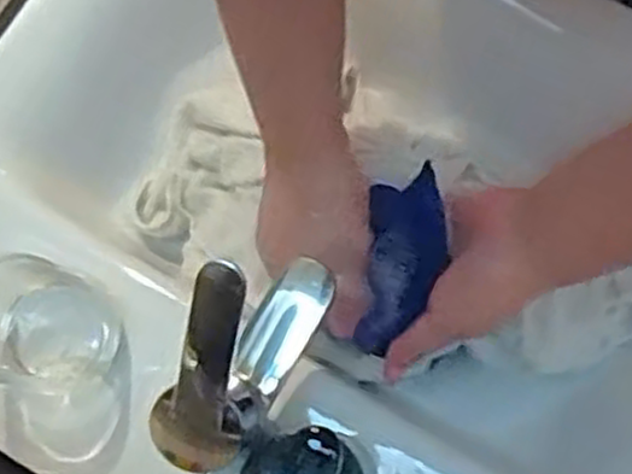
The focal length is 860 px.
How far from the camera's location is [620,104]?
58.2cm

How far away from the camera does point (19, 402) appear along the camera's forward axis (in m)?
0.55

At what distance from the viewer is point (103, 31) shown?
0.63 m

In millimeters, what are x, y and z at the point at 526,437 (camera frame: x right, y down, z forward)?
(141, 134, 558)

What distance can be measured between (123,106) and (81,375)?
0.20 meters

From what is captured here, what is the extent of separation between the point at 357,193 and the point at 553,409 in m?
0.21

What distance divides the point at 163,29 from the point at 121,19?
0.03 meters

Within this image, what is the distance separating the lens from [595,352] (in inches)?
22.36

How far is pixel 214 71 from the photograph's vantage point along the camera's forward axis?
25.72 inches

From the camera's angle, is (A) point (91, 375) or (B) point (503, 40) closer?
(A) point (91, 375)

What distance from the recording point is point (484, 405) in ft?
1.95

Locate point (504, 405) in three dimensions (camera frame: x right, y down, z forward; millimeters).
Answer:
(132, 118, 587)

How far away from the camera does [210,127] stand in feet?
2.13

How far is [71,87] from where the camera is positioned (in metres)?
0.63

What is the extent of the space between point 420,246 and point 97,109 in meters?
0.26

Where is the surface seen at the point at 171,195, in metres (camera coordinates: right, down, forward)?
(-0.101, -0.029, 0.638)

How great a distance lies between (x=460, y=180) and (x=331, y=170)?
15.4 cm

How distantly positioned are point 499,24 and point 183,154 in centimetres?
24.7

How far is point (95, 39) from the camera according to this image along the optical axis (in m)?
0.63
